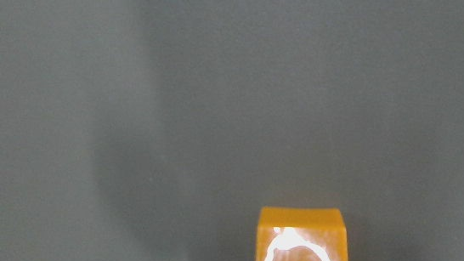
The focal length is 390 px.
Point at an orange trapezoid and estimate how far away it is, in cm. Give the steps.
Position in the image: (302, 252)
Edges: (255, 253), (348, 253)
Size in pixels = 348 - 255 = 93 px
Actual size: about 3.2 cm
Depth = focal length * actual size / size in pixels = 390 * 3.2 / 93 = 13.4 cm
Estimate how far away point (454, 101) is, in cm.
15.0
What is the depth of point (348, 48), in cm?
15.0
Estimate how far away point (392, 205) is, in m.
0.154
